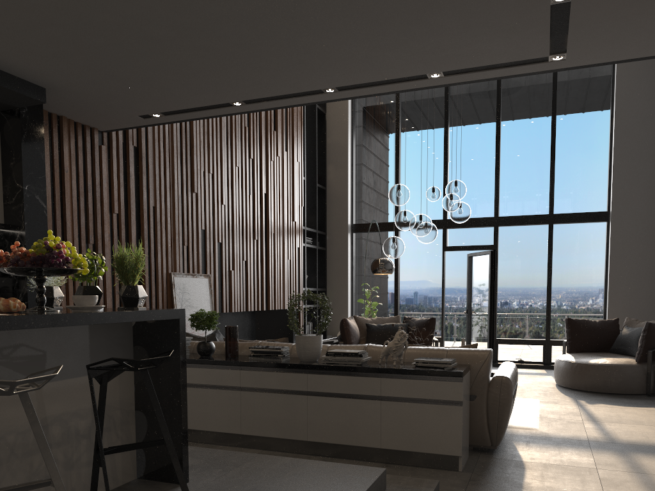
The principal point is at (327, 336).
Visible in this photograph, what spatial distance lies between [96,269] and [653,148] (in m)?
8.54

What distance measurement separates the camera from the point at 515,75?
365 centimetres

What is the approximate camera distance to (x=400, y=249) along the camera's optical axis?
591cm

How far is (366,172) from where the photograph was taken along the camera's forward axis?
33.6 feet

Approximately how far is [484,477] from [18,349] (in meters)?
2.87

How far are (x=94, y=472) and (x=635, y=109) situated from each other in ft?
29.9

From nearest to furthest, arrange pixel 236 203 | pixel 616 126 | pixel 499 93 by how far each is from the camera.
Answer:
pixel 236 203, pixel 616 126, pixel 499 93

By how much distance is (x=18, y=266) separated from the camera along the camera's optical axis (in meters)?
2.39

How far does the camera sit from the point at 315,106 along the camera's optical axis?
9.73 metres

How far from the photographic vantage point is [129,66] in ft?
11.5

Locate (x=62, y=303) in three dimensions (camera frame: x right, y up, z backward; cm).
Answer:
(-212, 26, -448)

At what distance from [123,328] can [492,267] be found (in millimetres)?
7798

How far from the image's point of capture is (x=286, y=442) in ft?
14.2

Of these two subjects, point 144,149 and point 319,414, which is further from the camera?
point 144,149

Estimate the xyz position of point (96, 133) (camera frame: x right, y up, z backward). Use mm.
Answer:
(-1975, 1737, -4795)

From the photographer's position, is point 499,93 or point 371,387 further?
point 499,93

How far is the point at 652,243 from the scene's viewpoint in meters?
8.45

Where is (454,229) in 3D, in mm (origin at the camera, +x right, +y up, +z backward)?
(2213, 1873, -9758)

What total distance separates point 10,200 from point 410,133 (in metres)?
7.44

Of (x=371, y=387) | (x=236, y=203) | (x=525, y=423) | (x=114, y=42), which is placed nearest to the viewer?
(x=114, y=42)

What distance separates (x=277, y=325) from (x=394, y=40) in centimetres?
582

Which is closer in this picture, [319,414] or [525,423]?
[319,414]

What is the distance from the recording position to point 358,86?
3861mm
